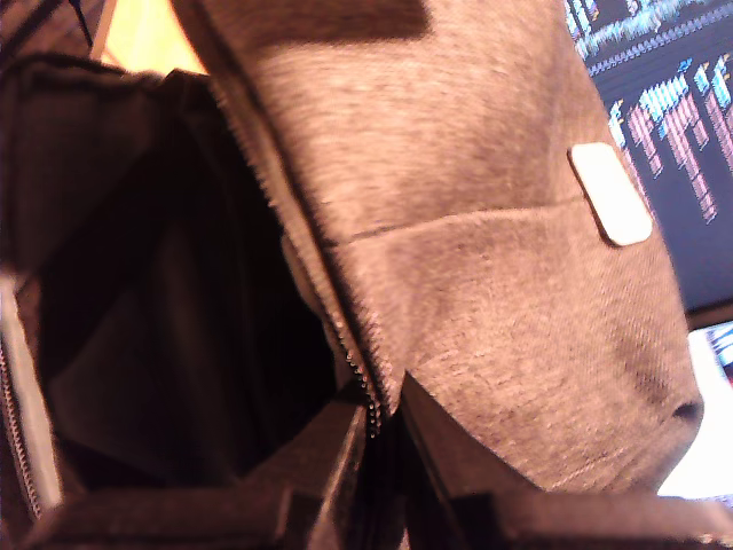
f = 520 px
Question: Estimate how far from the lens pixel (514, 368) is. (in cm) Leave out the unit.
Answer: 16.7

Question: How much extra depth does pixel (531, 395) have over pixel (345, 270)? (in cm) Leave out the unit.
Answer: 5.9

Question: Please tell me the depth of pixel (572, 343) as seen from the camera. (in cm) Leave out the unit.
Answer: 19.3

